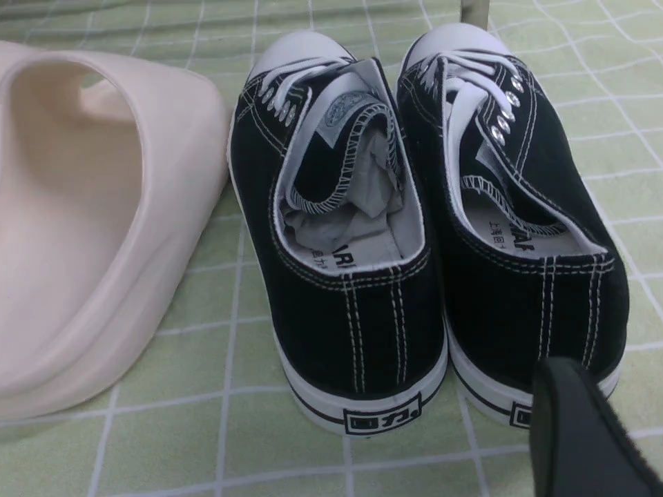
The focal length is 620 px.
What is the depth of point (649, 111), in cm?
40.2
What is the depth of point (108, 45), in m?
0.53
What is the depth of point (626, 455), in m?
0.09
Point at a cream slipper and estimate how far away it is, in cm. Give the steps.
Location: (46, 309)
Endpoints: (17, 417), (137, 59)
Apparent size = √((137 − 17)² + (417 − 59)²) = 378 px
Actual size ≈ 18.6 cm
Distance from the camera = focal length × actual size ÷ apparent size = 620 × 18.6 ÷ 378 = 30.5 cm
